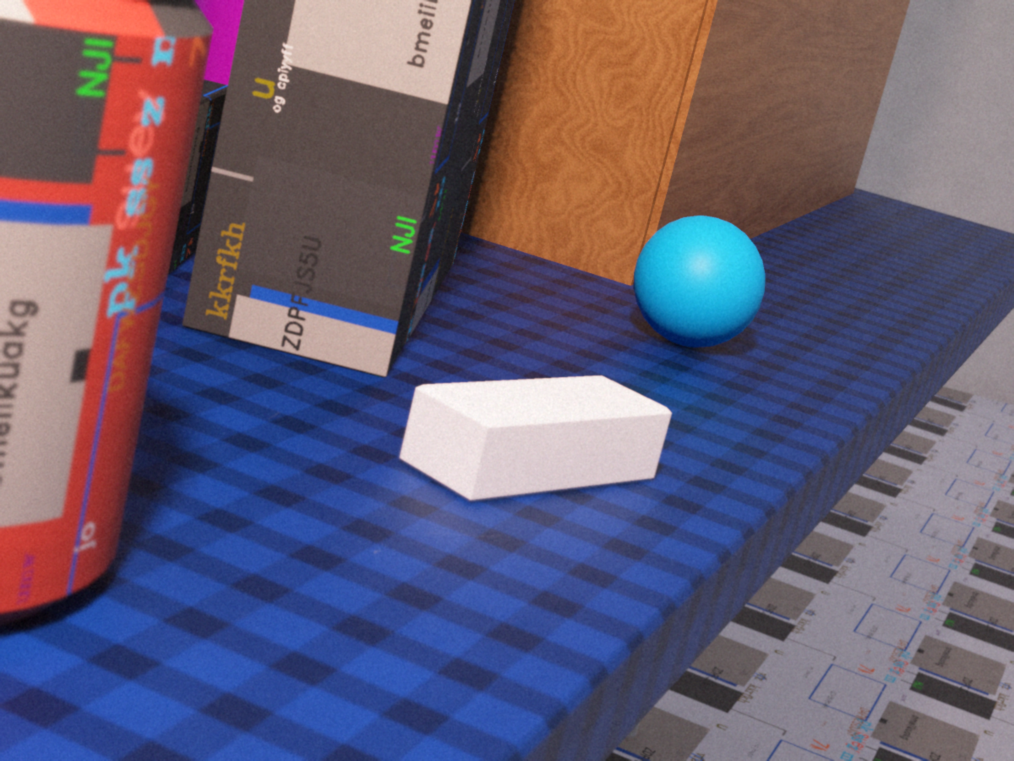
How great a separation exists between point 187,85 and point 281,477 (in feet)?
0.425

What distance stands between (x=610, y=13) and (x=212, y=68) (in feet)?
0.510

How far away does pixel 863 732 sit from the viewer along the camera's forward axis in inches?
74.67

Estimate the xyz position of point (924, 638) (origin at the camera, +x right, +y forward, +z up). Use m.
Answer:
(0.539, 2.216, -0.334)

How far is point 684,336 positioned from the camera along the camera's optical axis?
0.590m

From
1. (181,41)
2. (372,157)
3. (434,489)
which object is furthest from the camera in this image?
(372,157)

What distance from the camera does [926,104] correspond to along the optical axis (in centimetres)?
353.8

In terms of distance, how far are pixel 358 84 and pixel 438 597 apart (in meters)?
0.170

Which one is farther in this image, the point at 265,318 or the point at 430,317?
the point at 430,317

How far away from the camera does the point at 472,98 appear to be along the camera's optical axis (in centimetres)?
53.8

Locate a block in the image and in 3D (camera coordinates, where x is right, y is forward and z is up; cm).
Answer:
(532, 435), at (0.6, 40.7, -1.3)

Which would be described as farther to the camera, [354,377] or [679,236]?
[679,236]

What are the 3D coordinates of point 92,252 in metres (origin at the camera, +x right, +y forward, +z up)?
(-0.065, 0.269, 0.020)

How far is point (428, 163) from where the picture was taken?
463 mm

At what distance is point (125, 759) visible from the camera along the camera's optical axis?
259 millimetres

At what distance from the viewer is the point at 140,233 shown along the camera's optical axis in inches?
10.96

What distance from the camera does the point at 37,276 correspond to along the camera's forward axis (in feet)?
0.864

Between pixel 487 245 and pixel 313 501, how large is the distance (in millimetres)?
325
